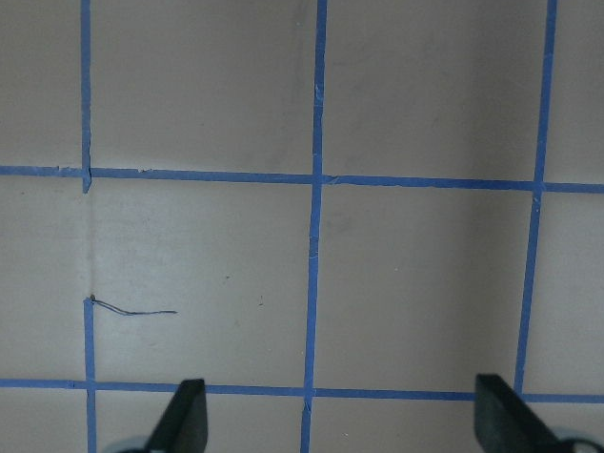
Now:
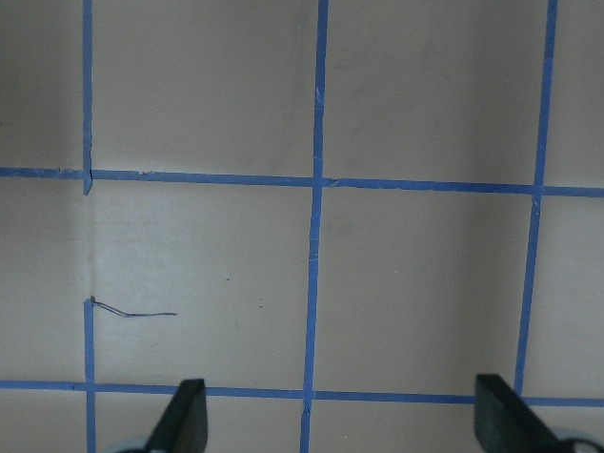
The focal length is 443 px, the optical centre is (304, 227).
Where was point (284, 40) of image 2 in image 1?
[283, 37]
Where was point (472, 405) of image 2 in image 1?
[472, 403]
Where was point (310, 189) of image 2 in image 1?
[309, 186]
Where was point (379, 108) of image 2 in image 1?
[379, 105]
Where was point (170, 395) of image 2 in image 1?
[170, 393]
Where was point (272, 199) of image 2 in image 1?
[272, 197]
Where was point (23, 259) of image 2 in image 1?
[22, 258]
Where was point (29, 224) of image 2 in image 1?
[28, 223]
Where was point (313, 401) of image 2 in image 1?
[314, 398]
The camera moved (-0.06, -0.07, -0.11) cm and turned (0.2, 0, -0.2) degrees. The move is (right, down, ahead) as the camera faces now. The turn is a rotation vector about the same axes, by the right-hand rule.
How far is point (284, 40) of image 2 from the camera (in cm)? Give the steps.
In image 1: (283, 37)
Lens distortion: small
With the camera's turn undone = (283, 37) rotated by (-0.2, 0, 0.2) degrees = (284, 39)
Parallax in y = 39 - 40 = -1 px, too small to triangulate
Estimated depth ~ 45.8 cm
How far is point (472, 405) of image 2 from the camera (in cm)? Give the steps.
In image 1: (472, 403)
Lens distortion: small
With the camera's turn undone = (472, 403) rotated by (-0.2, 0, 0.2) degrees = (472, 405)
Parallax in x = 472 - 472 = 0 px, too small to triangulate
Estimated depth ~ 50.6 cm
